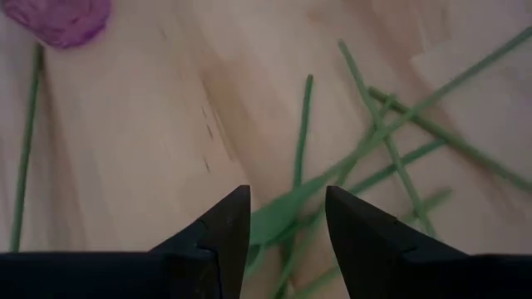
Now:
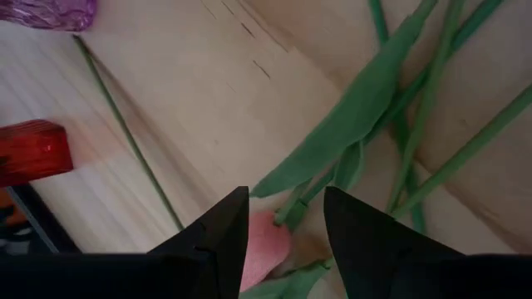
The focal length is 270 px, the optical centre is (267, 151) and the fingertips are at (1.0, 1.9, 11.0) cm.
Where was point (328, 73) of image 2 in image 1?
[254, 189]
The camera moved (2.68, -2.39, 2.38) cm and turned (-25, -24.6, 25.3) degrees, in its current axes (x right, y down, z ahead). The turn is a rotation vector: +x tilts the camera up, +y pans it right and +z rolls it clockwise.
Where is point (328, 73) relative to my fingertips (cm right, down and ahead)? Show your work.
In image 1: (254, 189)
Lens distortion: small
Corrected for the turn = (254, 189) rotated by (25, 24.6, -25.3) degrees = (367, 43)
Shift in x = 367 − 328 = 39 px
Pixels from centre = 367 − 267 = 100 px
Depth = (focal length × move right − pixels from centre × move ahead) / shift = (270 × 2.68 − 100 × 2.38) / 39 = (723.6 − 238) / 39 = 485.6 / 39 = 12.5 cm
Right of the camera = (x − centre x) × depth / focal length = (328 − 267) × 12.5 / 270 = 2.8 cm
Down from the camera = (y − centre y) × depth / focal length = (73 − 151) × 12.5 / 270 = -3.6 cm
From the fingertips = (right, down, depth) − fingertips = (2.8, -3.6, 12.5) − (1.0, 1.9, 11.0) = (1.8, -5.5, 1.5) cm
Between the fingers? no
